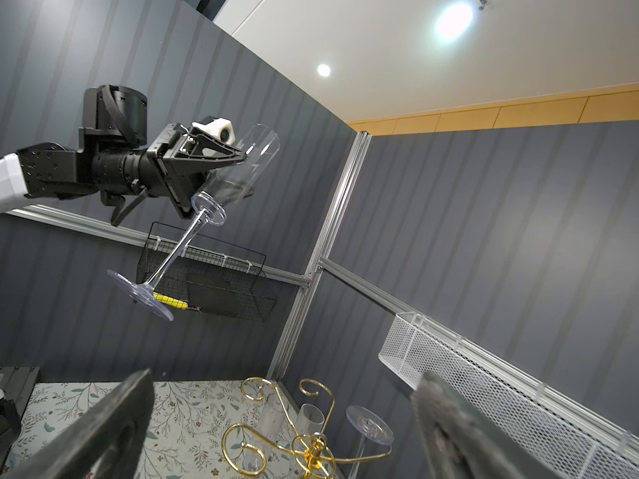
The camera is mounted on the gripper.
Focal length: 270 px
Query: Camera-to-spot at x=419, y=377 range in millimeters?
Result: The depth is 597mm.
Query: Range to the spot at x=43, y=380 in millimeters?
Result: The depth is 609mm.
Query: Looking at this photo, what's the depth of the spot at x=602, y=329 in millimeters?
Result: The spot at x=602, y=329 sits about 518mm away.
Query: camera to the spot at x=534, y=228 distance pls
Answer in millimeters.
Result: 617mm, roughly.
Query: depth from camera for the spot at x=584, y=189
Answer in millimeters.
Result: I'd estimate 577mm.
